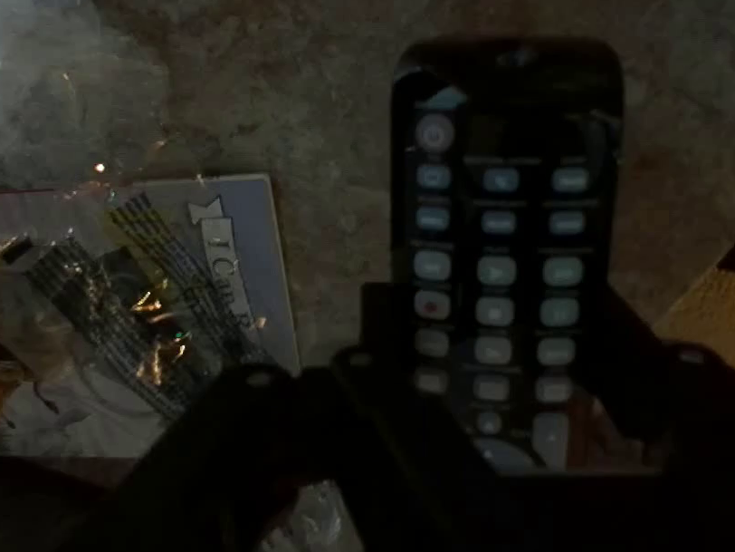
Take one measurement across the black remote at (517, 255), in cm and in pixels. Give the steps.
Actual size ≈ 4.6 cm
Edge pixels: (392, 255), (607, 255)
Size in the image = 607 - 392 = 215 px
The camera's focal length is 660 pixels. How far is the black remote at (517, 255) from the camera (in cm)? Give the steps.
Distance from the camera = focal length * actual size / size in the image = 660 * 4.6 / 215 = 14.1 cm
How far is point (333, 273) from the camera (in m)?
0.295
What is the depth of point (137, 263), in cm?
28.3
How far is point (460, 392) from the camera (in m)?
0.153
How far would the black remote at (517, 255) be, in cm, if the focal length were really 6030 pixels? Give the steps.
Distance from the camera = focal length * actual size / size in the image = 6030 * 4.6 / 215 = 129.0 cm
